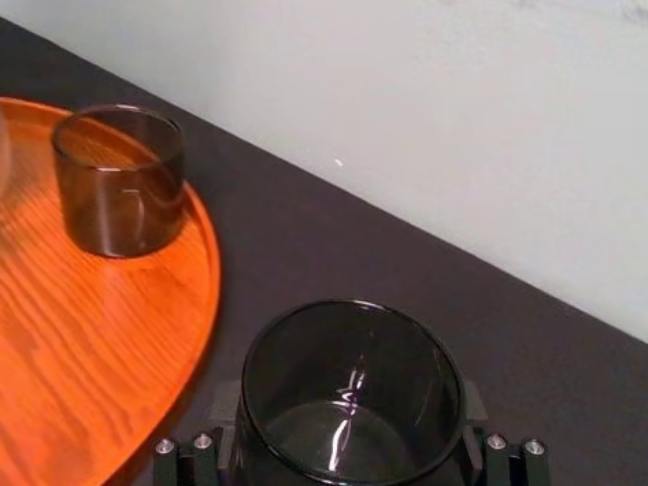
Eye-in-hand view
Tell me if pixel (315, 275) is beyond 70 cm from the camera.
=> no
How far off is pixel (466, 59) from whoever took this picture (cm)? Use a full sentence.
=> The z-distance from the camera to pixel (466, 59) is 31.7 cm.
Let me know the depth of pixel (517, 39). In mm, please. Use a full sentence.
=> Looking through the camera, pixel (517, 39) is about 298 mm away.
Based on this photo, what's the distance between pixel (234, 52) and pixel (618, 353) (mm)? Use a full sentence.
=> Measured in 3D, the distance from pixel (234, 52) to pixel (618, 353) is 333 mm.
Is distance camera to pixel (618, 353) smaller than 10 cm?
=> no
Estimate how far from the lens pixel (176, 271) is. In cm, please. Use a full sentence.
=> In camera coordinates, pixel (176, 271) has a depth of 29.6 cm.
